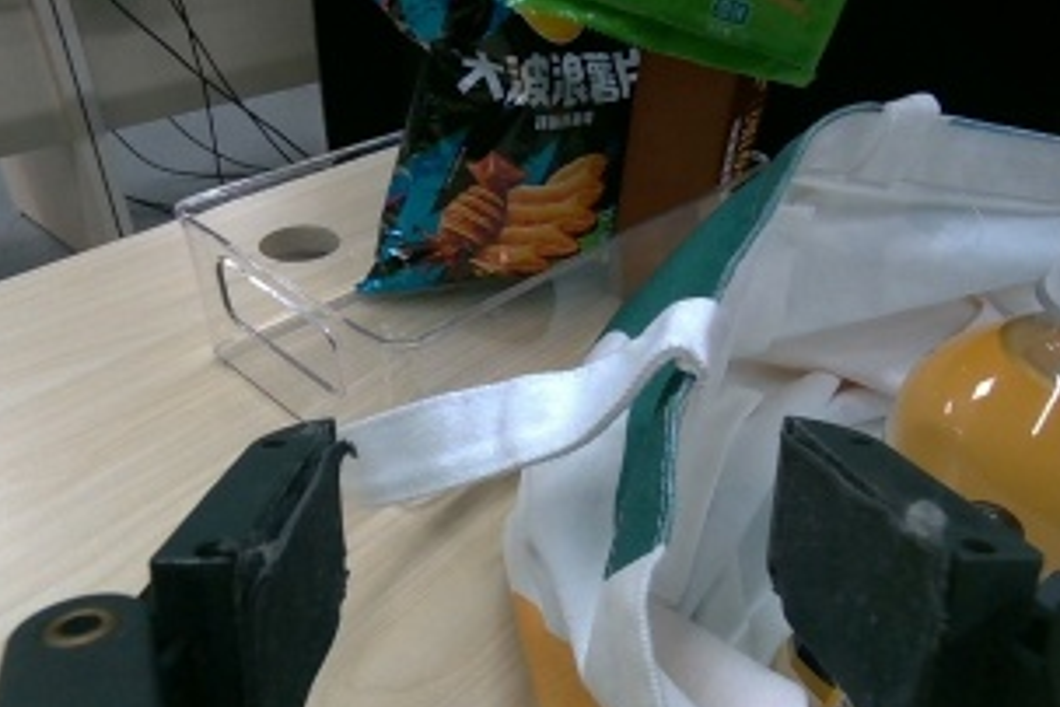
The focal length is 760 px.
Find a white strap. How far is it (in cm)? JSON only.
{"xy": [477, 432], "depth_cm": 14.8}
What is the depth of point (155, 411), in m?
0.34
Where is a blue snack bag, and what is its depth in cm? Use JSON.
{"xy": [502, 194], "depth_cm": 36.7}
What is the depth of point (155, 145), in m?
2.07
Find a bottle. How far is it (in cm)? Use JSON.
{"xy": [1058, 411], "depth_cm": 13.9}
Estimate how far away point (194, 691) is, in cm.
7.0
